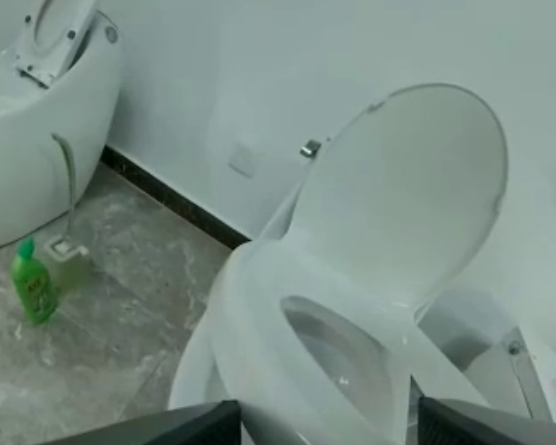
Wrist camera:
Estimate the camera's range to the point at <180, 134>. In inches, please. 36.5
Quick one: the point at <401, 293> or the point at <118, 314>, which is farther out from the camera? point at <118, 314>
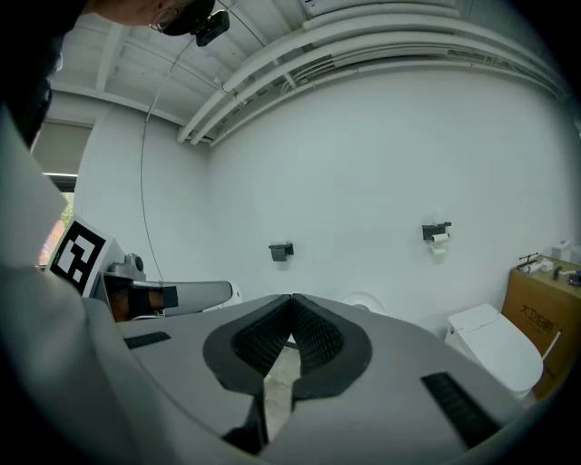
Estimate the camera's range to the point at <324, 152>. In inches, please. 38.8
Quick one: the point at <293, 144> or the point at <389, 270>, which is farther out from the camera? point at <293, 144>
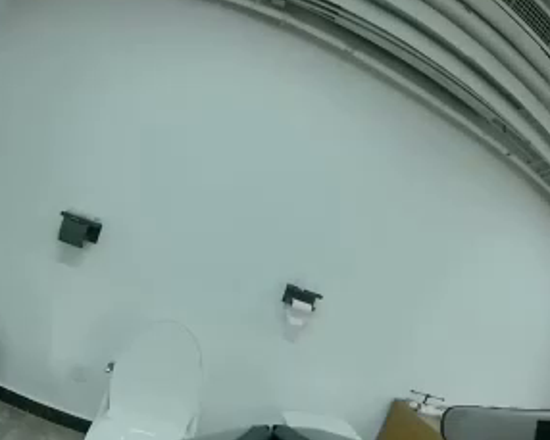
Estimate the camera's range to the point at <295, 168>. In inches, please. 60.6
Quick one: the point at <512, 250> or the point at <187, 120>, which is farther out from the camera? point at <512, 250>
